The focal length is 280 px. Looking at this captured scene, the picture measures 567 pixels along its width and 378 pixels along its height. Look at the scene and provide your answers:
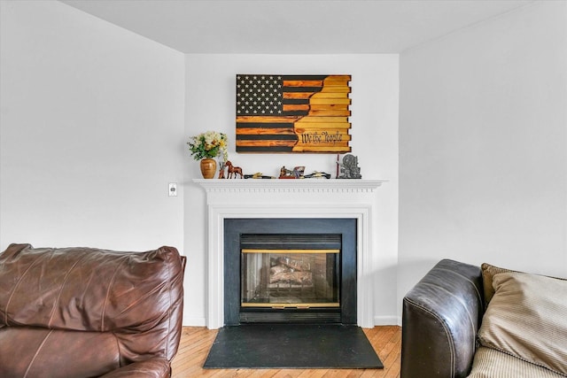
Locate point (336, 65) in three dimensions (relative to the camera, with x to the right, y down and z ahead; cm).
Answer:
(48, -113, 261)

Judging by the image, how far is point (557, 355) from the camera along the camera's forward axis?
1.23 metres

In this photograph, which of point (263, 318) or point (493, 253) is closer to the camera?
point (493, 253)

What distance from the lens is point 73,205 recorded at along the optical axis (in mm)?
2037

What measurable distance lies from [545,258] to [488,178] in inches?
24.0

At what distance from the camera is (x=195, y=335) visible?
2400mm

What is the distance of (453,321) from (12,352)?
5.91ft

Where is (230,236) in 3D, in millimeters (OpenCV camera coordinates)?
(-477, 433, 2576)

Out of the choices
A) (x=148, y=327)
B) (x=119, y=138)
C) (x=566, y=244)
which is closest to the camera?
(x=148, y=327)

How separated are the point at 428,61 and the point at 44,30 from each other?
2.87 metres

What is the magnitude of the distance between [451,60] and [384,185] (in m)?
1.14

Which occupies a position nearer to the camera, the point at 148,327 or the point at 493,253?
the point at 148,327

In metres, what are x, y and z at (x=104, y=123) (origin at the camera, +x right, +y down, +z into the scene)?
(-1.37, -0.50, 2.18)

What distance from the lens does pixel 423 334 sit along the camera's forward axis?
1.27 meters

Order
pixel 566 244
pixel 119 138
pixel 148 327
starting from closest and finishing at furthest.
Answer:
pixel 148 327
pixel 566 244
pixel 119 138

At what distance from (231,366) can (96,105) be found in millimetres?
2134

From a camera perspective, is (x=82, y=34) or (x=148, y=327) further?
(x=82, y=34)

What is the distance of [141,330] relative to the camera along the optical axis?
3.71 feet

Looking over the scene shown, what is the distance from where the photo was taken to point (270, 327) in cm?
251

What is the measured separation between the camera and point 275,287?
268 cm

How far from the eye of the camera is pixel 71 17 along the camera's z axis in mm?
1996

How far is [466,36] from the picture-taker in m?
2.21

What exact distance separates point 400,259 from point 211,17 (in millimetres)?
2531
